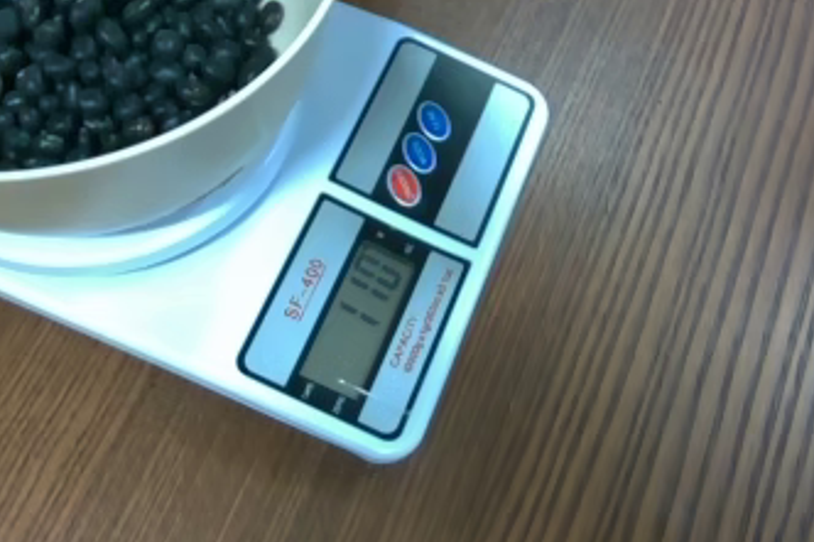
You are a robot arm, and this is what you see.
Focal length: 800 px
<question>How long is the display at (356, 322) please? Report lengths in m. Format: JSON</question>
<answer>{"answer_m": 0.051}</answer>
